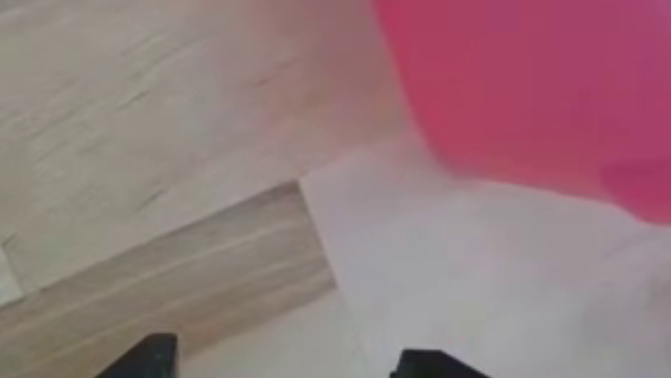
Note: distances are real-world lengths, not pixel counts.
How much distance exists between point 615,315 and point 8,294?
0.127 metres

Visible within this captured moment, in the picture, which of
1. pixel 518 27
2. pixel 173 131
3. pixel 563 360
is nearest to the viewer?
pixel 518 27

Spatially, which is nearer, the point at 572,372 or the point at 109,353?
the point at 109,353

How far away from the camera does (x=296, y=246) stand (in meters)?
0.142

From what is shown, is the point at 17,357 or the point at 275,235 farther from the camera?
the point at 275,235

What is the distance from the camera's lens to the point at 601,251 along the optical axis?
17.3 cm

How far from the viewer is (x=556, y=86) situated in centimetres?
10.8

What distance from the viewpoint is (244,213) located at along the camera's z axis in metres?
0.137

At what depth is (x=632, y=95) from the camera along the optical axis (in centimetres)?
9.6

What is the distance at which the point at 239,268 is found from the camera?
13.7 cm

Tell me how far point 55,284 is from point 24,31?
4.2 cm

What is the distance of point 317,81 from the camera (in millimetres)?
144

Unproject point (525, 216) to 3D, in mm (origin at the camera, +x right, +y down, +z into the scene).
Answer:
(38, 6, 165)

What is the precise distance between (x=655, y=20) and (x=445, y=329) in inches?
3.22

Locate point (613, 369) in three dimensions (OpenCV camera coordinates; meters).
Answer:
(0.060, 0.040, 0.174)

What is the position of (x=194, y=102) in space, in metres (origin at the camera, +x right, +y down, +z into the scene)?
(-0.025, -0.015, 0.134)

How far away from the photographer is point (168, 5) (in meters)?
0.132

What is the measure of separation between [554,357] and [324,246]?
59 mm

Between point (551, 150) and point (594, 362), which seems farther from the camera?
point (594, 362)

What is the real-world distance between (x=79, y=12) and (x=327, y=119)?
48mm

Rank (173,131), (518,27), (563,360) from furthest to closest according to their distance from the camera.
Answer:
1. (563,360)
2. (173,131)
3. (518,27)

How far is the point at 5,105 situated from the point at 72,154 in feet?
0.043

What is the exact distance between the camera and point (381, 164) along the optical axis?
15.0 cm
